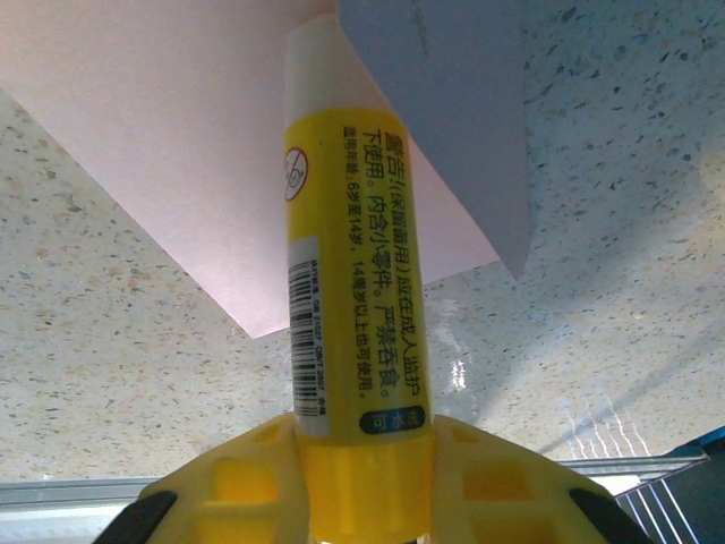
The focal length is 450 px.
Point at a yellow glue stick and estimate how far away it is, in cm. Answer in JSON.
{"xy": [364, 413], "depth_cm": 7.1}
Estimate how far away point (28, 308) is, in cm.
14.9
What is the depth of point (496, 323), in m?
0.196
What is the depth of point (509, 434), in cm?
31.1
